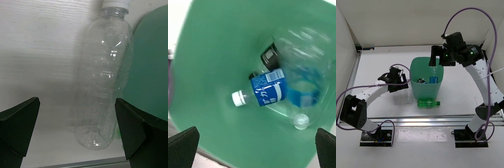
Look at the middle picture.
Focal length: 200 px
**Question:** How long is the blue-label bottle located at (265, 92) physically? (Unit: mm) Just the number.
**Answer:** 112

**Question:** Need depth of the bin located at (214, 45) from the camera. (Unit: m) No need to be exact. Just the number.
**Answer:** 0.31

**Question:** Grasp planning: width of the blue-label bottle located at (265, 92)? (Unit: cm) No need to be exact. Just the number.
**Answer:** 6

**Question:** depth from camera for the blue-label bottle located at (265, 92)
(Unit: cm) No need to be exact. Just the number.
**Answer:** 38

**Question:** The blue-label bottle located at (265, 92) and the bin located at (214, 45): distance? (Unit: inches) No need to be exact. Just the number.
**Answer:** 5

